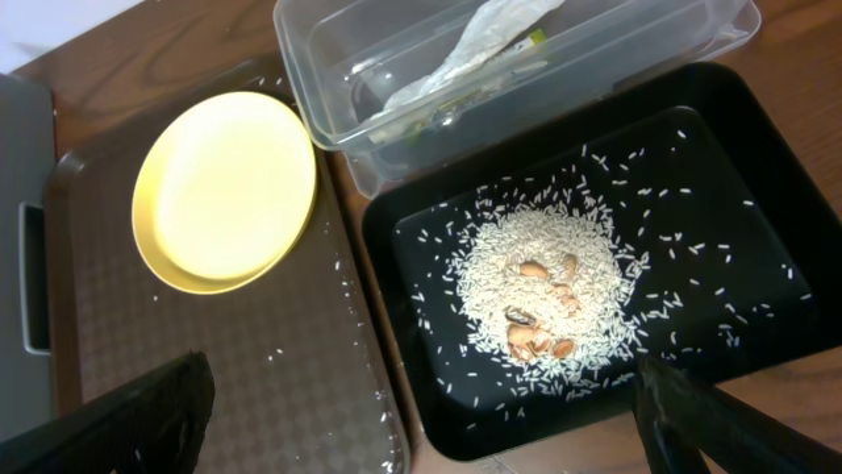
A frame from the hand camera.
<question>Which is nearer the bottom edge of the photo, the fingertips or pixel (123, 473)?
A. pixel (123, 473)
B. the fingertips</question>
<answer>A.</answer>
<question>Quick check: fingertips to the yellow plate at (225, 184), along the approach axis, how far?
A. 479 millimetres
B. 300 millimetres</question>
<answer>B.</answer>
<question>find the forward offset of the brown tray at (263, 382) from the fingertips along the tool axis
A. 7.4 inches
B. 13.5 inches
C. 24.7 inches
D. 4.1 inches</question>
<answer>A.</answer>
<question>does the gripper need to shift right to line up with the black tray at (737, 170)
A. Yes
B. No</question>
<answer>A.</answer>
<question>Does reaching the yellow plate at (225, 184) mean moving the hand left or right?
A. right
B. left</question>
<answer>B.</answer>
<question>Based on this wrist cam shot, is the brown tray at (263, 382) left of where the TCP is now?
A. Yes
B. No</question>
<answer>A.</answer>
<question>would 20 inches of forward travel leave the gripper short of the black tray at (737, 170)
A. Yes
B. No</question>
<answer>B.</answer>
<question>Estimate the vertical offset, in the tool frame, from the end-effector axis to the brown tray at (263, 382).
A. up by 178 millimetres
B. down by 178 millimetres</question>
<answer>B.</answer>
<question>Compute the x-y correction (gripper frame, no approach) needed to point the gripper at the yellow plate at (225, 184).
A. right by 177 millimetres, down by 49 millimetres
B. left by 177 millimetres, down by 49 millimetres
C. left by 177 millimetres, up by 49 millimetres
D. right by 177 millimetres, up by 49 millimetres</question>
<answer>B.</answer>
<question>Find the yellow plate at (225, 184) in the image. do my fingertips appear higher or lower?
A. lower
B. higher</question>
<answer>A.</answer>
